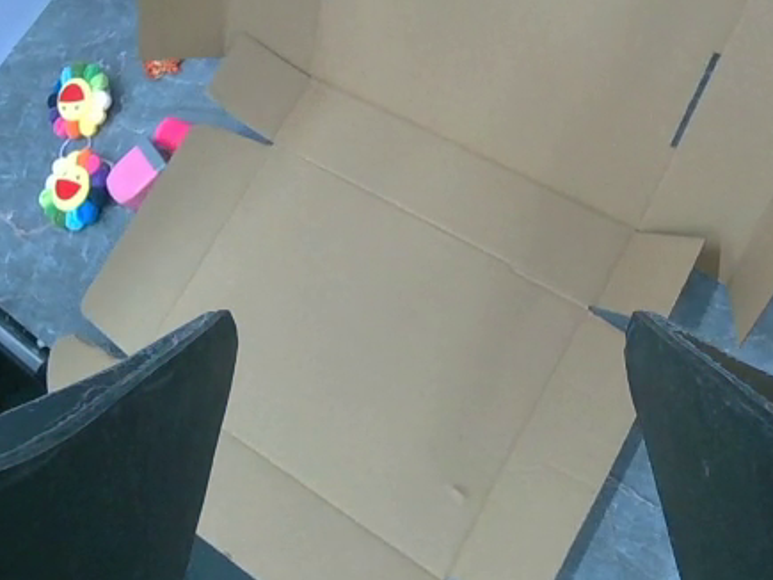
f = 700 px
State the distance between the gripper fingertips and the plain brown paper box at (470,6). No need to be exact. 13 in
